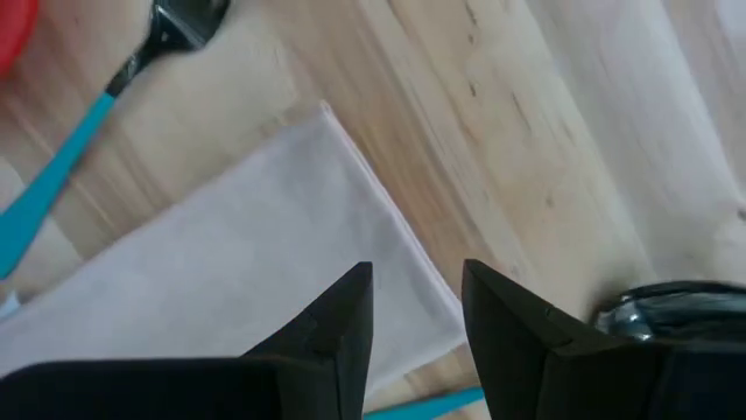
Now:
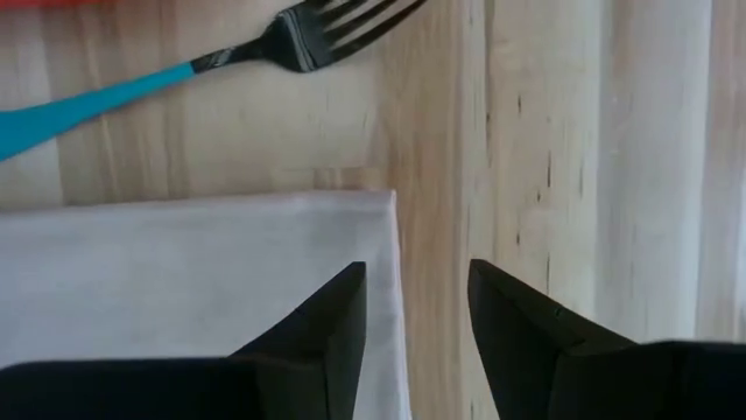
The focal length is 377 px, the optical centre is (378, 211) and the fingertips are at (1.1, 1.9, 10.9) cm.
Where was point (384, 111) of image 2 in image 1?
[290, 41]
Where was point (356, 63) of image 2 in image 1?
[237, 14]
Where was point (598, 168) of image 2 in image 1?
out of view
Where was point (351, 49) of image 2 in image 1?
[224, 6]
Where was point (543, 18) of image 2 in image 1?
out of view
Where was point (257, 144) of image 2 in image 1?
[200, 130]
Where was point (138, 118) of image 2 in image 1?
[98, 164]
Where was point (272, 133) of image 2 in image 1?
[207, 114]
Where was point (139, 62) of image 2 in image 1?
[67, 113]
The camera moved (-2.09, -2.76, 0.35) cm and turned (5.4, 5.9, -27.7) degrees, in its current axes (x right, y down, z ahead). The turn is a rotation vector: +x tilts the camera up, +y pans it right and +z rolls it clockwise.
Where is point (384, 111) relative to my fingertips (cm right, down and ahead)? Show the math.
In image 1: (290, 41)
Lens distortion: small
With the camera's turn undone = (290, 41) rotated by (-5.4, -5.9, 27.7) degrees = (334, 49)
Parallax in y = 49 − 111 = -62 px
Pixels from centre = 49 − 211 = -162 px
Depth = (focal length × move down − pixels from centre × move ahead) ÷ parallax = (377 × (-2.76) − (-162) × 0.35) ÷ (-62) = (-1040.52 − (-56.7)) ÷ (-62) = -983.82 ÷ (-62) = 15.9 cm
Right of the camera = (x − centre x) × depth ÷ focal length = (384 − 378) × 15.9 ÷ 377 = 0.3 cm
Down from the camera = (y − centre y) × depth ÷ focal length = (111 − 211) × 15.9 ÷ 377 = -4.2 cm
Offset = (right, down, depth) − fingertips = (0.3, -4.2, 15.9) − (1.1, 1.9, 10.9) = (-0.8, -6.1, 5.0) cm
Would the fingertips close on that exact spot? no
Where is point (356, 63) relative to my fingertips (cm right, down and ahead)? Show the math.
In image 1: (237, 14)
Lens distortion: small
With the camera's turn undone = (237, 14) rotated by (-5.4, -5.9, 27.7) degrees = (300, 1)
Parallax in y = 1 − 63 = -62 px
Pixels from centre = 1 − 211 = -210 px
Depth = (focal length × move down − pixels from centre × move ahead) ÷ parallax = (377 × (-2.76) − (-210) × 0.35) ÷ (-62) = (-1040.52 − (-73.5)) ÷ (-62) = -967.02 ÷ (-62) = 15.6 cm
Right of the camera = (x − centre x) × depth ÷ focal length = (356 − 378) × 15.6 ÷ 377 = -0.9 cm
Down from the camera = (y − centre y) × depth ÷ focal length = (63 − 211) × 15.6 ÷ 377 = -6.1 cm
Offset = (right, down, depth) − fingertips = (-0.9, -6.1, 15.6) − (1.1, 1.9, 10.9) = (-2.0, -8.0, 4.7) cm
Would the fingertips close on that exact spot? no
